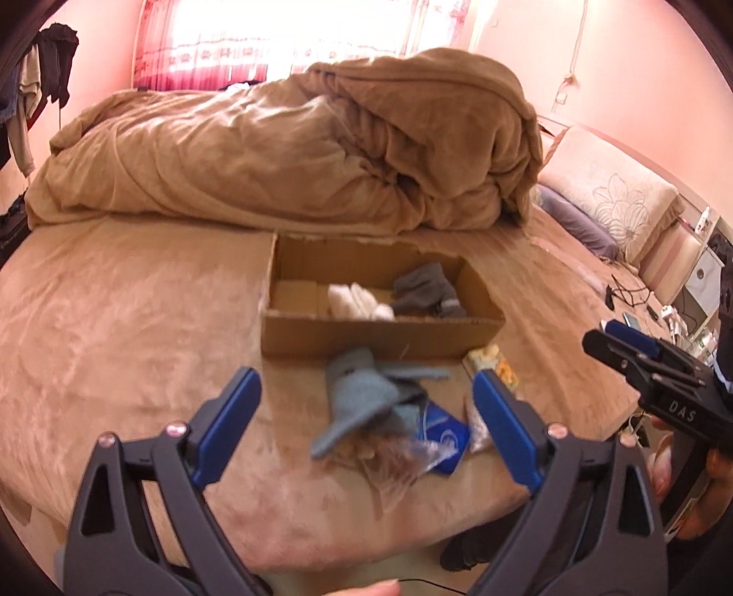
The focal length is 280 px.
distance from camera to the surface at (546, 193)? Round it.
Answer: 41 inches
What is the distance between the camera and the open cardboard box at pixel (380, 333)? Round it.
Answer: 10 inches
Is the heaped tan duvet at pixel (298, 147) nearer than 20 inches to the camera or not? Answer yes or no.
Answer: Yes
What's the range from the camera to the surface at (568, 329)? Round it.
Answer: 16 inches
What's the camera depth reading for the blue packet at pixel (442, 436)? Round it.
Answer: 9 inches
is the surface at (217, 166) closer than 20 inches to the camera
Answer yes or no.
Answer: Yes
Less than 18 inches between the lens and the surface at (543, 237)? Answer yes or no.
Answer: No
